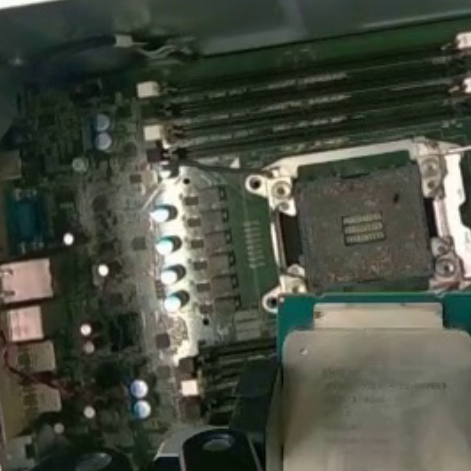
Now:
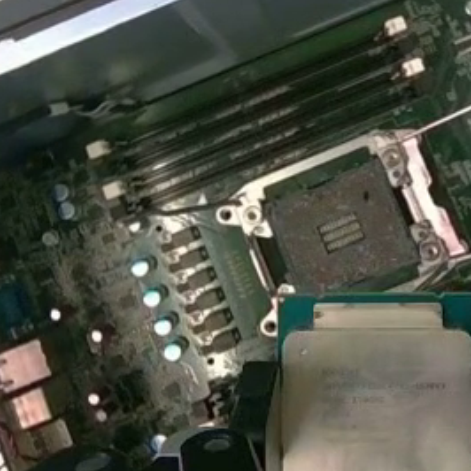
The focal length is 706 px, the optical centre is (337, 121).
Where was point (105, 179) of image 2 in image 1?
[147, 120]
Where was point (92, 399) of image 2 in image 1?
[84, 329]
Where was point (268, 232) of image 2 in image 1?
[292, 211]
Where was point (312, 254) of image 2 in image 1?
[330, 242]
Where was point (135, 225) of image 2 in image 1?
[165, 172]
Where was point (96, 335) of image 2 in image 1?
[102, 269]
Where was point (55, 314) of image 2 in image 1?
[68, 238]
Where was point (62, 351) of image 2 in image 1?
[66, 276]
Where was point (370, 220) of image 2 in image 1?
[395, 223]
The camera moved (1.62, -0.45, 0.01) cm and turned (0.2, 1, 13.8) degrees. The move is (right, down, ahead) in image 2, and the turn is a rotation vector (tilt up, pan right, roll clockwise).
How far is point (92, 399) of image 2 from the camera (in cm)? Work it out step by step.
Match in image 1: (84, 329)
Lens distortion: small
Without the rotation = (84, 329) rotated by (-0.2, -1, -13.8) degrees = (128, 389)
Parallax in x = 128 − 92 = 36 px
Pixels from centre = 128 − 337 = -209 px
Depth = (focal length × move right − pixels from centre × move ahead) / parallax = (706 × 1.62 − (-209) × 0.01) / 36 = (1143.72 − (-2.09)) / 36 = 1145.81 / 36 = 31.8 cm
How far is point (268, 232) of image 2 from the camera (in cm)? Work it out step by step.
Match in image 1: (292, 211)
Lens distortion: small
Without the rotation = (292, 211) rotated by (-0.2, -1, -13.8) degrees = (303, 223)
Parallax in x = 303 − 268 = 35 px
Pixels from centre = 303 − 337 = -34 px
Depth = (focal length × move right − pixels from centre × move ahead) / parallax = (706 × 1.62 − (-34) × 0.01) / 35 = (1143.72 − (-0.34)) / 35 = 1144.06 / 35 = 32.7 cm
